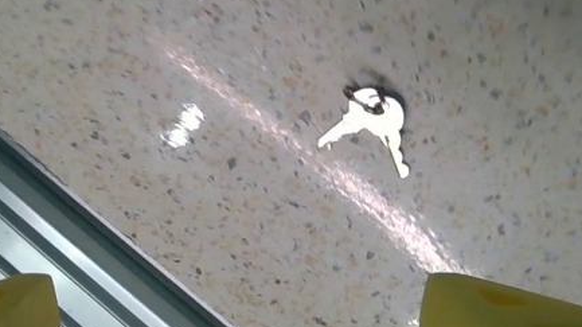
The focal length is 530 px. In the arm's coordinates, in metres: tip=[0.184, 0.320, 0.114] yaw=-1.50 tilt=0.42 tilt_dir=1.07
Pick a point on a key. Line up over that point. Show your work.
Key: at (372, 112)
Spot straight below the gripper: (338, 135)
Error right in the image ≈ 0.012 m
Error up in the image ≈ 0.009 m
Image right, in the arm's axes = (cos(yaw), sin(yaw)) = (cos(-1.50), sin(-1.50)) = (0.071, -0.997)
Image up, in the arm's axes = (-sin(yaw), cos(yaw)) = (0.997, 0.071)
Move = error right × image right + error up × image up = 0.012 × (0.071, -0.997) + 0.009 × (0.997, 0.071) = (0.010, -0.011) m
New position = tip + move = (0.184, 0.320) + (0.010, -0.011) = (0.194, 0.309) m
Distance to move = √(0.010² + (-0.011)²) = 0.015 m
Lined up to begin with (within 0.02 m)? 0.015 < 0.02, so yes
